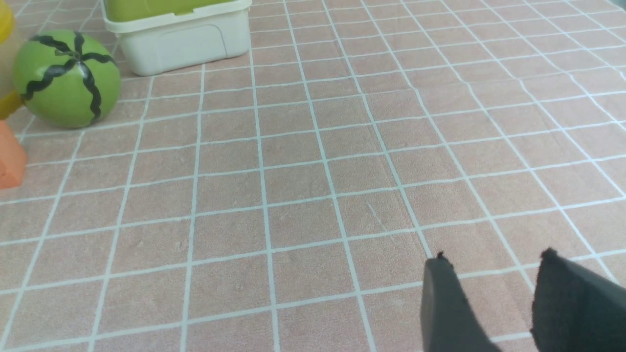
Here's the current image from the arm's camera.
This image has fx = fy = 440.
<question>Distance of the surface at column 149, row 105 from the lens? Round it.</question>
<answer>0.40 m</answer>
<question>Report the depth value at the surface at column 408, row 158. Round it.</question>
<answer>0.31 m</answer>
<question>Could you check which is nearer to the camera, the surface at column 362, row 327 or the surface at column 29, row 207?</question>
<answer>the surface at column 362, row 327</answer>
